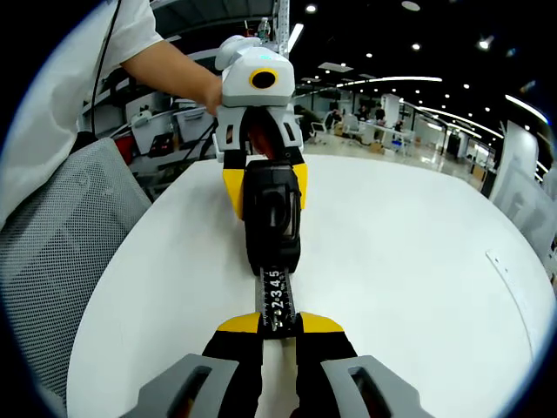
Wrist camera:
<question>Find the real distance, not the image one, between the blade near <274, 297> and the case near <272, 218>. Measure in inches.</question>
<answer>2.3</answer>
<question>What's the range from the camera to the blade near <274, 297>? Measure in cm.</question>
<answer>12.6</answer>
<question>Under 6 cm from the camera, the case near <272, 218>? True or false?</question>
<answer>False</answer>
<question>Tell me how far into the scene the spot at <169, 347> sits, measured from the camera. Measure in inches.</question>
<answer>3.8</answer>
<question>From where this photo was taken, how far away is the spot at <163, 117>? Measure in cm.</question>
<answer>90.1</answer>
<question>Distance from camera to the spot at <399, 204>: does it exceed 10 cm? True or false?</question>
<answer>True</answer>
